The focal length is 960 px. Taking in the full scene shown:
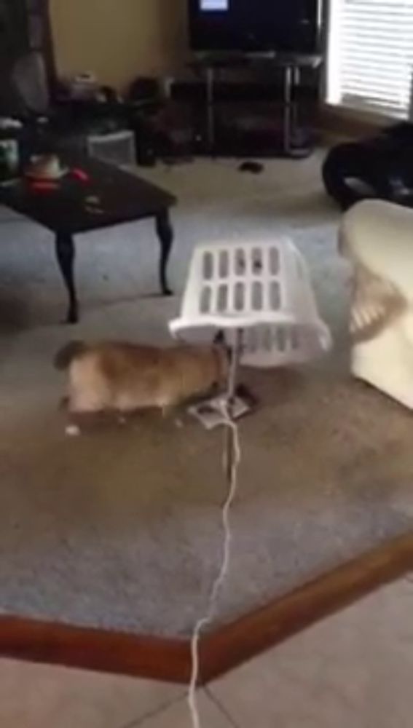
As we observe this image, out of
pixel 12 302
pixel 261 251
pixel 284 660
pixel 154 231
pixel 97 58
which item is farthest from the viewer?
pixel 97 58

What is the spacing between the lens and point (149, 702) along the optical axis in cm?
182

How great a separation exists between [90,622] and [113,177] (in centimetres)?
208

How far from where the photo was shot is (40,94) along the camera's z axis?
516 cm

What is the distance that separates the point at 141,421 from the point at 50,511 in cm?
46

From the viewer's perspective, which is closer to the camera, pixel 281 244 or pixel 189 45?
pixel 281 244

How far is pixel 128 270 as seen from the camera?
377cm

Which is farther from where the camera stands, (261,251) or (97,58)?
(97,58)

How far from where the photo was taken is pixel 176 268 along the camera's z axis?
3777 mm

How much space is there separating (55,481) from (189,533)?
0.41 metres

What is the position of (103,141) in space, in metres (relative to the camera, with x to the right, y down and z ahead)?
(-0.55, -1.19, 5.13)

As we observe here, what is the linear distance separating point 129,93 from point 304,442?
11.9 ft

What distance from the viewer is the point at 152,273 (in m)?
3.74

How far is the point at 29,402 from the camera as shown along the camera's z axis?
2820mm

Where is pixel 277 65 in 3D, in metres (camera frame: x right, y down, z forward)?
(0.39, -1.63, 5.27)

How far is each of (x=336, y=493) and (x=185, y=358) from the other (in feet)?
1.93

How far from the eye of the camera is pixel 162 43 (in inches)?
225

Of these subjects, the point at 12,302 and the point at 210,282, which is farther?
the point at 12,302

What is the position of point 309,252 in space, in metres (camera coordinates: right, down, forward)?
(0.42, -0.45, 3.89)

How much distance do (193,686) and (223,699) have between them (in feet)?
0.22

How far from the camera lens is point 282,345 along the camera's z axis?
2.85 metres

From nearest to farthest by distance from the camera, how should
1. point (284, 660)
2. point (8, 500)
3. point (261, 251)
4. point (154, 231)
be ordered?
point (284, 660) → point (8, 500) → point (261, 251) → point (154, 231)

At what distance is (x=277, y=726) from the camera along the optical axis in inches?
69.1
